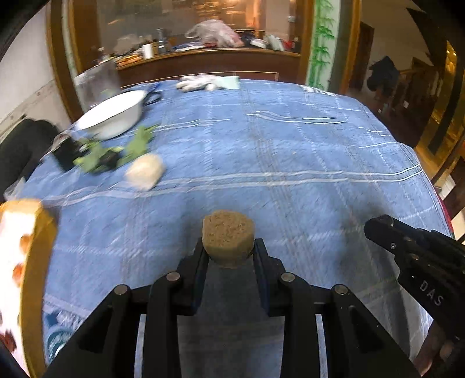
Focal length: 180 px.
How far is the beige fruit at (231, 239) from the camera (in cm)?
10.6
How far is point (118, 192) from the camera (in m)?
0.175
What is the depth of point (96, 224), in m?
0.150
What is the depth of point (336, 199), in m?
0.172
